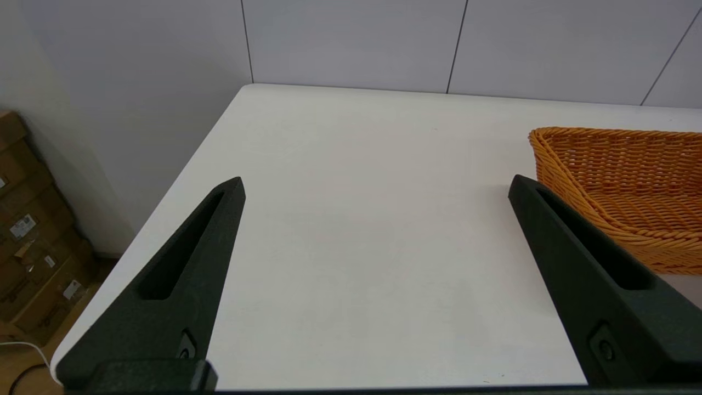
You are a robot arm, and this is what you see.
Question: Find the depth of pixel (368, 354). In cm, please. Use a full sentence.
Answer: Relative to the camera, pixel (368, 354) sits at a depth of 29.3 centimeters.

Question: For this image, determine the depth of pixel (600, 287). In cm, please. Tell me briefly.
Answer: The camera's distance to pixel (600, 287) comes out to 7.9 centimeters.

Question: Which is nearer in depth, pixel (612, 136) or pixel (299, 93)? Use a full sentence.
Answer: Of pixel (612, 136) and pixel (299, 93), the camera is closer to pixel (612, 136).

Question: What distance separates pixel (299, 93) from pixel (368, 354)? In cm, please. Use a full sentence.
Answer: The real-world distance between pixel (299, 93) and pixel (368, 354) is approximately 52.1 centimeters.

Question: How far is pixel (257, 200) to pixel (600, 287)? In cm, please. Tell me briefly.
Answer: The distance separating pixel (257, 200) and pixel (600, 287) is roughly 39.5 centimeters.

